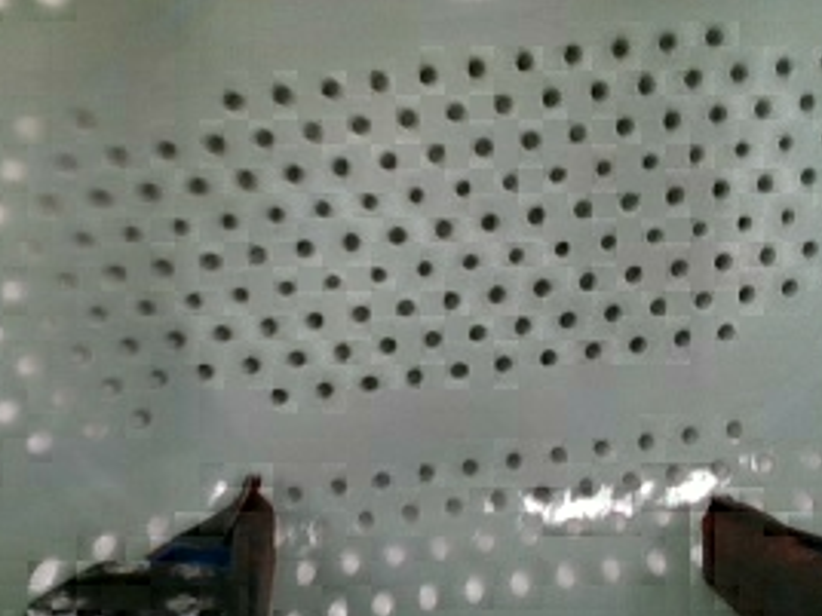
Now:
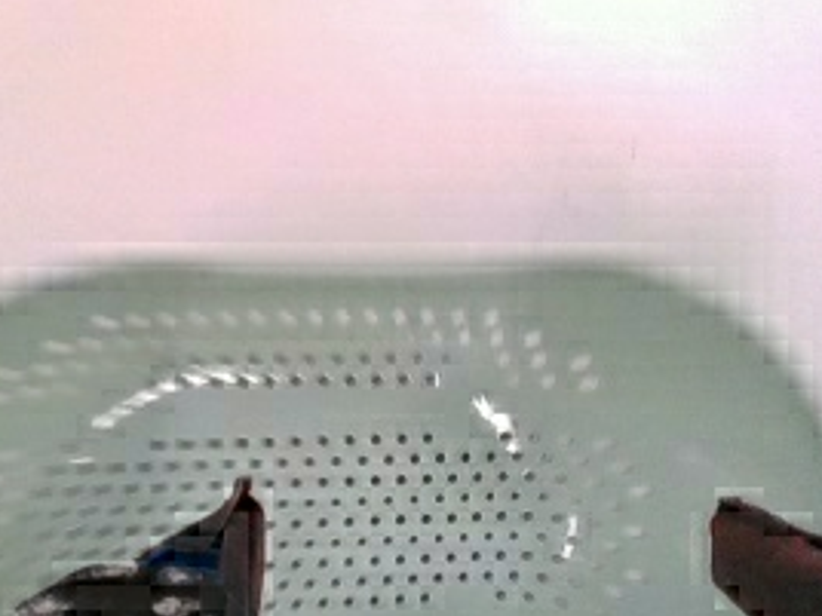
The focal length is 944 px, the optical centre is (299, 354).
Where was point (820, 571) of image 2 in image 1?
on the gripper
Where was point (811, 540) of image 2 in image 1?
on the gripper
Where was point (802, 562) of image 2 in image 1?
on the gripper
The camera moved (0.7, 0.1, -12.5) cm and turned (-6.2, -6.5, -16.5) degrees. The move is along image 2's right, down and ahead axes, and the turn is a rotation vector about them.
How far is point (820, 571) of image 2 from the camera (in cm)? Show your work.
Match in image 1: it moves with the camera, so can't triangulate
Depth ≈ 13.7 cm
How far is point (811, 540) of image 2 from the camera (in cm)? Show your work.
Match in image 1: it moves with the camera, so can't triangulate
Depth ≈ 14.4 cm
